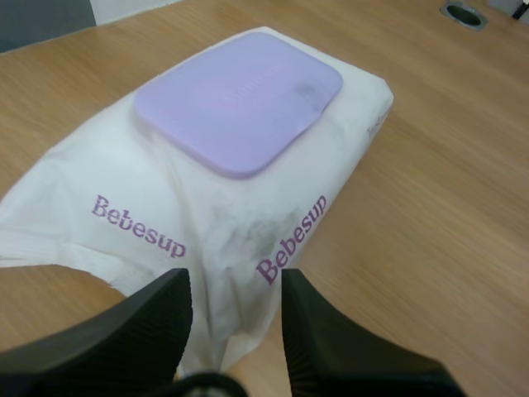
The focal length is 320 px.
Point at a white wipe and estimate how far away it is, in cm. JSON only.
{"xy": [116, 206], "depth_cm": 13.1}
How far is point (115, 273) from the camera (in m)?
0.132
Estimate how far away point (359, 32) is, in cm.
38.3
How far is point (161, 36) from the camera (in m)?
0.298
